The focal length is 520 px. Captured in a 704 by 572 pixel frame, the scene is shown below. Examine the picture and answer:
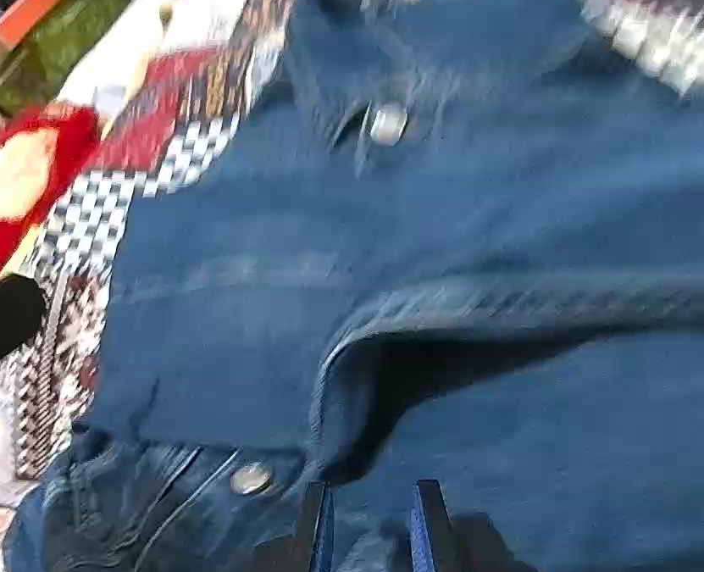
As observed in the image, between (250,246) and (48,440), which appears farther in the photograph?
(48,440)

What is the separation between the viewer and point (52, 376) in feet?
1.407

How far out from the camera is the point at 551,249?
207 mm

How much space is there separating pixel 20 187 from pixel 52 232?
230mm

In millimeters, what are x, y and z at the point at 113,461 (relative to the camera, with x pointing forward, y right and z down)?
(277, -145, 101)

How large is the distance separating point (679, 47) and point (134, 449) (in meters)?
0.395

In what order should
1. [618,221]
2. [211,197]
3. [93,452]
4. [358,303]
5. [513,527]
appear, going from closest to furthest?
[513,527], [618,221], [358,303], [93,452], [211,197]

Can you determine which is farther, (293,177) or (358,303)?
(293,177)

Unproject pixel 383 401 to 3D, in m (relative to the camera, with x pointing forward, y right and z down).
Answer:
(0.191, 0.012, 0.043)

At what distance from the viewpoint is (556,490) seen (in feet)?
0.481

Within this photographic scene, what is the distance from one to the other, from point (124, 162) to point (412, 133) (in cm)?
32.8

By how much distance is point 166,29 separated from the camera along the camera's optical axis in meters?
0.627

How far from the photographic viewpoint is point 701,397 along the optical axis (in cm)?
13.9

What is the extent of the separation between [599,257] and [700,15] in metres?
0.215

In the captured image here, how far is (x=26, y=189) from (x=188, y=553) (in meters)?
0.629

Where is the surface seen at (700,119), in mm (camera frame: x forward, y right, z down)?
(201, 165, -87)

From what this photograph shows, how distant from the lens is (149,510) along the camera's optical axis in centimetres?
22.4

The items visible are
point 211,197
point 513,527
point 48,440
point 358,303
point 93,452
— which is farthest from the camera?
point 48,440

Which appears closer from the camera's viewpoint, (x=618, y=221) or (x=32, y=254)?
(x=618, y=221)

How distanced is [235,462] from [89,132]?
63.8 cm

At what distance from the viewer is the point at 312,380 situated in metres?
0.230

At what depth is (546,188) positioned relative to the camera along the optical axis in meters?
0.226

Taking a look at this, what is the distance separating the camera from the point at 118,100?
74.9 cm
